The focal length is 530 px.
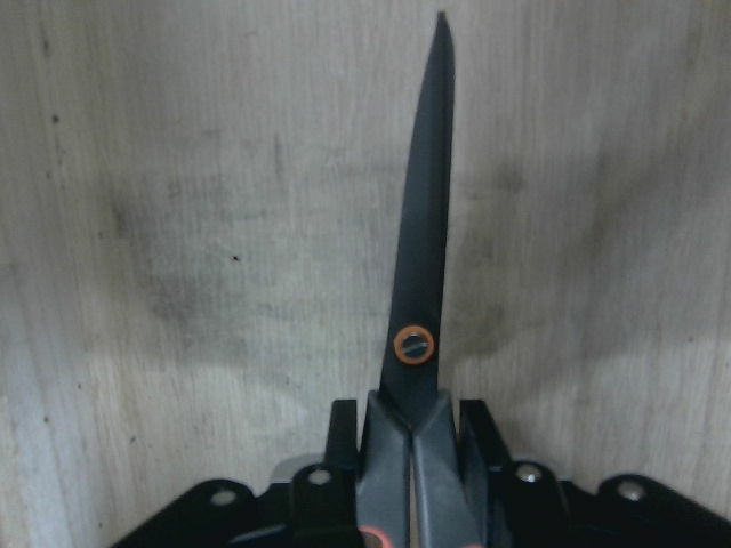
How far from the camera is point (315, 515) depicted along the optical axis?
0.09 metres

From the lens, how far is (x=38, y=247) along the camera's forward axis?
5.70 inches

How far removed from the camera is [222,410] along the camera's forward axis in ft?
0.55

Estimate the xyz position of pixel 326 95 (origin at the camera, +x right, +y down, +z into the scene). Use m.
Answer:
(-0.012, -0.050, 0.149)

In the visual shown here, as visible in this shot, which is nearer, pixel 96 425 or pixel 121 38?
pixel 121 38

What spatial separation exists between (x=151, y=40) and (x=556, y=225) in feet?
0.42

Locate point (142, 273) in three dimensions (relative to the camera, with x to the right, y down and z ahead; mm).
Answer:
(-69, 0, 159)

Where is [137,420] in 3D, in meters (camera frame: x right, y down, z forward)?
(-0.074, 0.047, 0.168)

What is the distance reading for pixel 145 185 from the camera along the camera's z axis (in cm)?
15.5

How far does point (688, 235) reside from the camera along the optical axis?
0.16 m

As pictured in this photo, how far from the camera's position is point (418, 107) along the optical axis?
0.14 meters

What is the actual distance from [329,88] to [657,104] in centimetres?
9.3

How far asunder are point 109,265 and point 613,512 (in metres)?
0.15

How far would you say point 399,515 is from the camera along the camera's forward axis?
132mm

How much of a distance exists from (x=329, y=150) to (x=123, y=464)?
12.0cm

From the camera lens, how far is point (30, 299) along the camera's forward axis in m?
0.14

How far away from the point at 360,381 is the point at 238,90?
0.09 meters

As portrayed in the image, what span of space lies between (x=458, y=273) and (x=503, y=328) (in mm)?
22

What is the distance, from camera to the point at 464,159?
15.1 centimetres

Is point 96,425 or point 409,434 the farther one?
point 96,425
